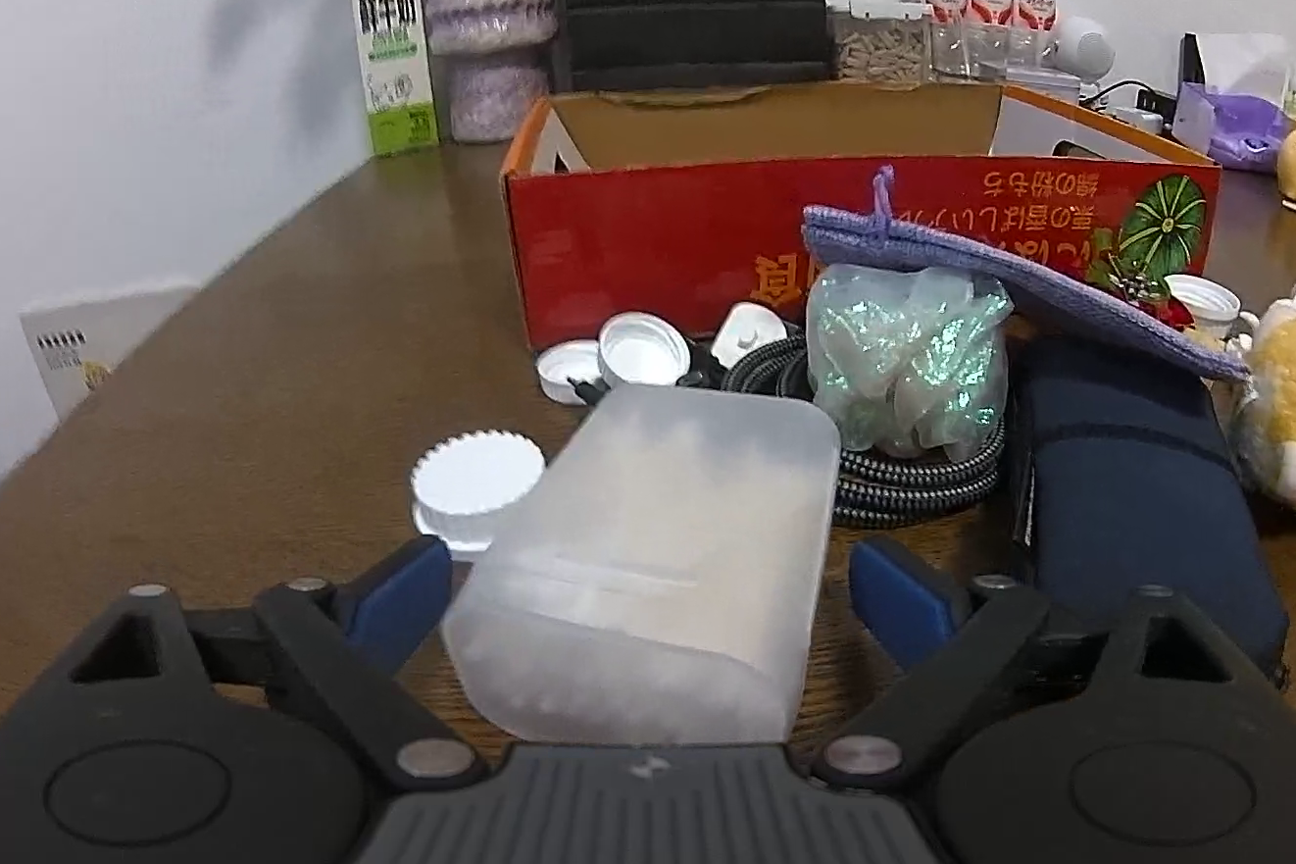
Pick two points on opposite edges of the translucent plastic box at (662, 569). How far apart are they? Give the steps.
Actual span ≈ 6.1 cm
Edge pixels: (487, 553), (818, 584)
Span in pixels = √((818 - 487)² + (584 - 553)²) = 332 px
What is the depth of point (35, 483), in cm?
22.7
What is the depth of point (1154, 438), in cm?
16.1
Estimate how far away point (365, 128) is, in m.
0.81
